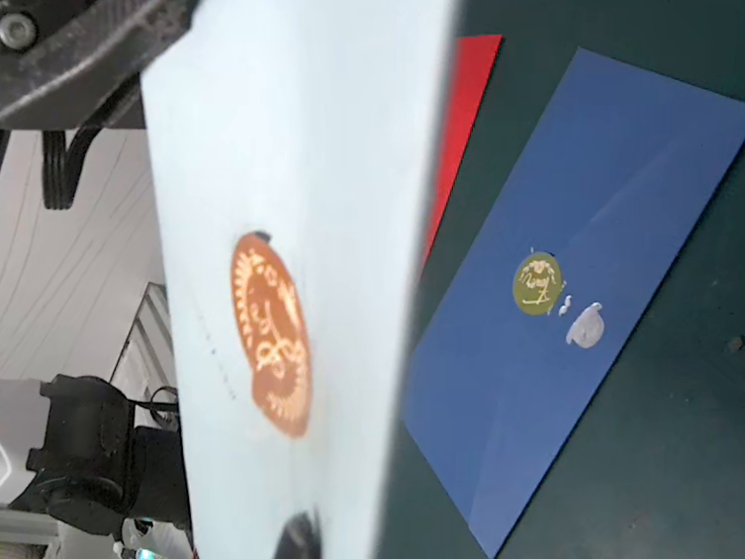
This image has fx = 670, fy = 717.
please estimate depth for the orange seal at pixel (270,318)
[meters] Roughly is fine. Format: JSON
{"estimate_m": 0.10}
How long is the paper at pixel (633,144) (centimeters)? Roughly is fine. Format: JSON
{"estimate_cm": 21}
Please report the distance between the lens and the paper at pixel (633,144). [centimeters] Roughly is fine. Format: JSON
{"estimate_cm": 31}
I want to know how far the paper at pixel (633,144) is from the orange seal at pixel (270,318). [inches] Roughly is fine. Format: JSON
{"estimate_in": 10}
